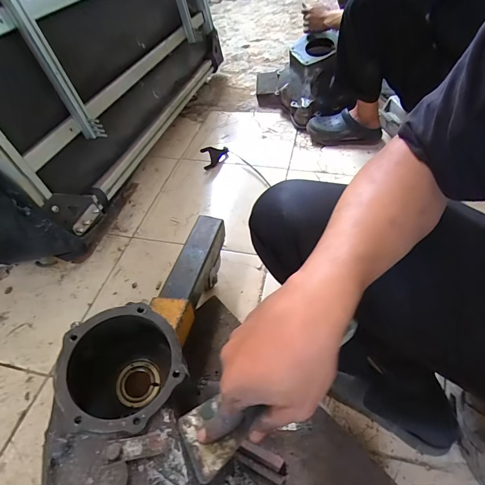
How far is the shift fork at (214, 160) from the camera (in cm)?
114.4
